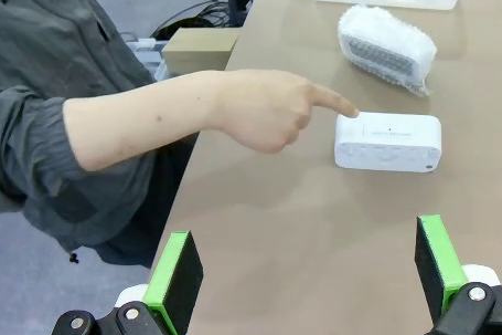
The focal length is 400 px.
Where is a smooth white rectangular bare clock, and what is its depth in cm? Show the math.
Pixel: (387, 142)
Endpoints: (334, 139), (440, 144)
Span in pixels = √((440 - 334)² + (144 - 139)²) = 106 px
Actual span ≈ 13.1 cm
Depth = focal length · actual span / span in pixels = 400 · 13.1 / 106 = 49.4 cm
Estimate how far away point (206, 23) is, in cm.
211.4
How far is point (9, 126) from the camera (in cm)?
33.8
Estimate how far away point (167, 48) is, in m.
1.728
